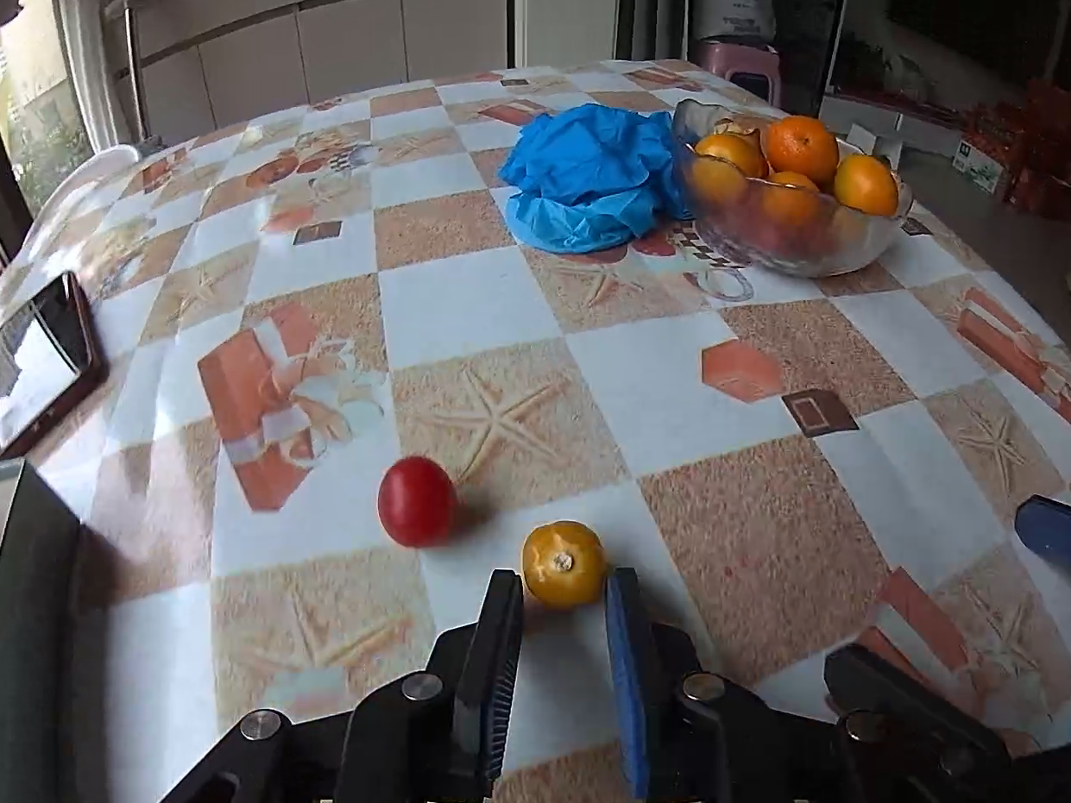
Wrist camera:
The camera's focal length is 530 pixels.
[request] Reading the scene left to right like a line of text, which comes first, the small orange at pixel <867, 187> or the red fruit at pixel <417, 498>?
[reply] The red fruit.
[request] Sweeping the small orange at pixel <867, 187> closer to the red fruit at pixel <417, 498>: fingers go on which side of the small orange at pixel <867, 187>, left or right, in the camera view?
[reply] Right.
[request] Ranked by vertical place in the image, with rank 1 nearest the top edge, which of the small orange at pixel <867, 187> or the red fruit at pixel <417, 498> has the higher-numbered rank?
[reply] The red fruit.
[request] Towing the small orange at pixel <867, 187> and the red fruit at pixel <417, 498> away from the lens together, is the small orange at pixel <867, 187> the trailing one?
[reply] No.
[request] Considering only the small orange at pixel <867, 187> and the red fruit at pixel <417, 498>, is the red fruit at pixel <417, 498> in the background or the foreground?
[reply] The foreground.
[request] If the picture loses rows of pixels from its top, does the small orange at pixel <867, 187> outlast the red fruit at pixel <417, 498>?
[reply] No.
